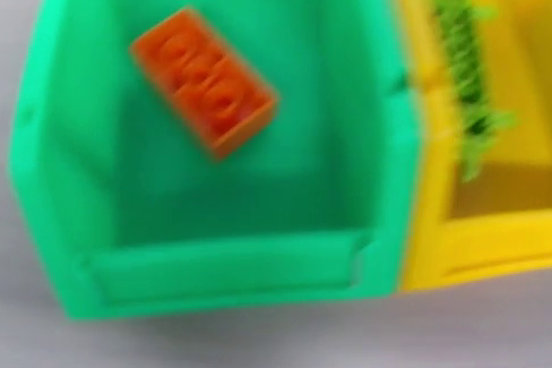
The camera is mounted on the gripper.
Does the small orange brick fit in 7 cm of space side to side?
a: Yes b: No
a
